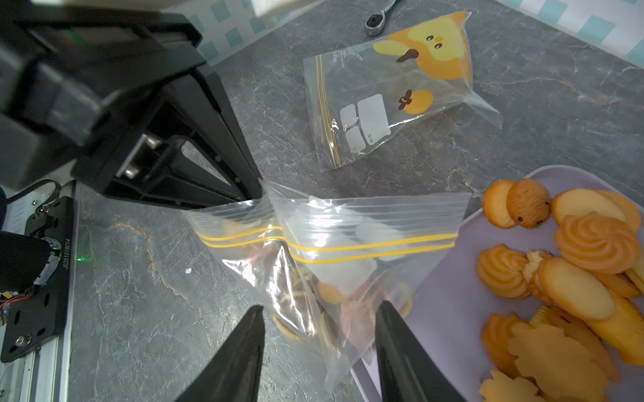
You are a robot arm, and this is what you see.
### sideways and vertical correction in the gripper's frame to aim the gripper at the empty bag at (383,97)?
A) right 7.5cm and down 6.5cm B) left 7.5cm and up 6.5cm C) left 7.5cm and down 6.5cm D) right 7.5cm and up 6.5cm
D

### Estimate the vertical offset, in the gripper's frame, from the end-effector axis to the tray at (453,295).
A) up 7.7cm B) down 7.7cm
B

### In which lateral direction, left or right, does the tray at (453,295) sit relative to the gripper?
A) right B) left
A

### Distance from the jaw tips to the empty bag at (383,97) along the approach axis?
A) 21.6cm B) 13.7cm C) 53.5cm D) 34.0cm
A

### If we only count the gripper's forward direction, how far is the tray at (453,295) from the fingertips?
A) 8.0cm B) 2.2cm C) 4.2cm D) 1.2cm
A

